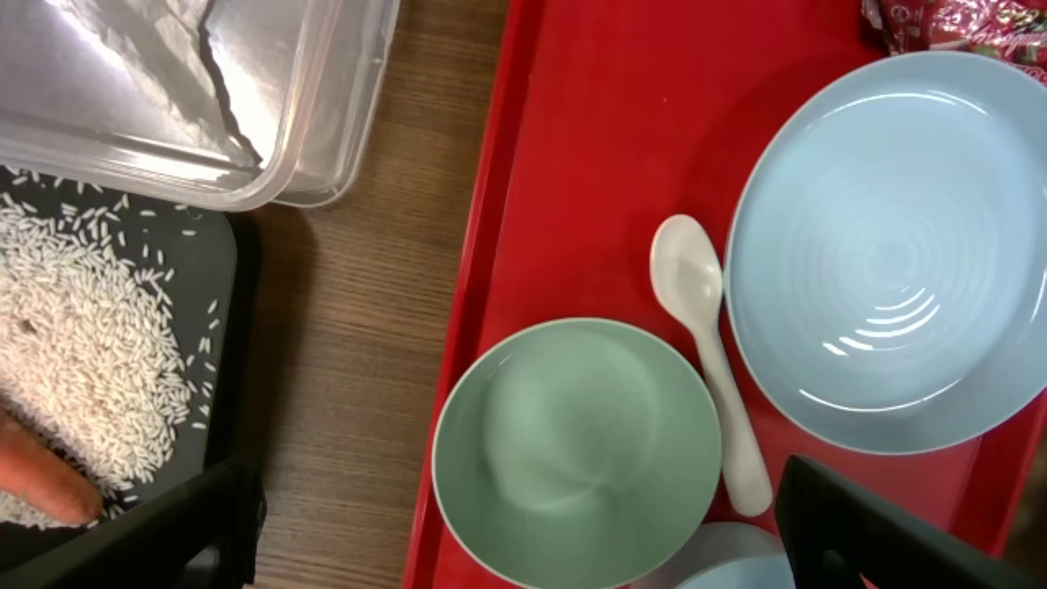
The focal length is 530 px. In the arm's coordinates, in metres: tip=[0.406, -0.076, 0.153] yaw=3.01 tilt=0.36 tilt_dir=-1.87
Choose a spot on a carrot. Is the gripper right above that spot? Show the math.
Carrot: at (41, 480)
Spot straight below the gripper: (503, 348)
Error right in the image ≈ -0.201 m
Error up in the image ≈ -0.063 m
Image right, in the arm's axes = (cos(yaw), sin(yaw)) = (cos(3.01), sin(3.01)) = (-0.991, 0.131)
Image up, in the arm's axes = (-sin(yaw), cos(yaw)) = (-0.131, -0.991)
Move = error right · image right + error up · image up = -0.201 · (-0.991, 0.131) + (-0.063) · (-0.131, -0.991) = (0.207, 0.036) m
New position = tip + move = (0.406, -0.076) + (0.207, 0.036) = (0.613, -0.040) m
Length of the move = √(0.207² + 0.036²) = 0.210 m
Lined up (within 0.02 m)? 0.210 ≥ 0.02, so no
